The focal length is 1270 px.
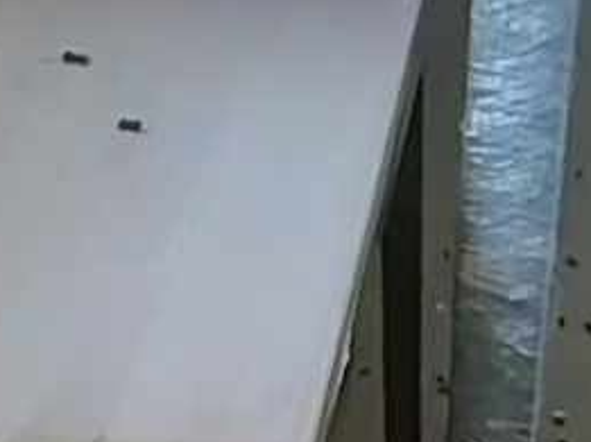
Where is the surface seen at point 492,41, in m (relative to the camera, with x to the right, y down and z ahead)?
(0.093, -0.085, 0.601)

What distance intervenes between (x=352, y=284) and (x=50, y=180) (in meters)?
0.149

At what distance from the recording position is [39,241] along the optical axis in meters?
0.519

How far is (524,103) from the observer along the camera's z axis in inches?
24.02

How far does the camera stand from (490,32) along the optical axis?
0.599 m

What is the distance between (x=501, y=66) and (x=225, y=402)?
24.8cm

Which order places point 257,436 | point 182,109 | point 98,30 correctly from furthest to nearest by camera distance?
point 98,30, point 182,109, point 257,436

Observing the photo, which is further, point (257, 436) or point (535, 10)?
point (535, 10)

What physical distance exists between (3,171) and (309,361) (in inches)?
7.45

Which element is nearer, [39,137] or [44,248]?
[44,248]

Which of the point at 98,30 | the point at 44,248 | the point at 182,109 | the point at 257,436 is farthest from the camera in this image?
the point at 98,30

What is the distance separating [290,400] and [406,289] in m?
0.377

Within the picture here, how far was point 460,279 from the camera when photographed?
2.191 feet

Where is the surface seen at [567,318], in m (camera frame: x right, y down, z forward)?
(0.322, 0.115, 1.491)

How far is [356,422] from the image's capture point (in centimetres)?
124.7

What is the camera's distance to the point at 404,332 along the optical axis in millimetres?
830

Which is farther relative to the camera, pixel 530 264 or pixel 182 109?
pixel 530 264

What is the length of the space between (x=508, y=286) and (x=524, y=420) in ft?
0.279

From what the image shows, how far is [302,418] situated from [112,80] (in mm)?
238

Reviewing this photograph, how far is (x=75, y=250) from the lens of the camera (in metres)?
0.514

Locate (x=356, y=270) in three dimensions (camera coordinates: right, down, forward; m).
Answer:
(0.023, 0.019, 0.480)

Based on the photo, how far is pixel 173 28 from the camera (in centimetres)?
62.0

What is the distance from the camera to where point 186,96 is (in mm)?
574
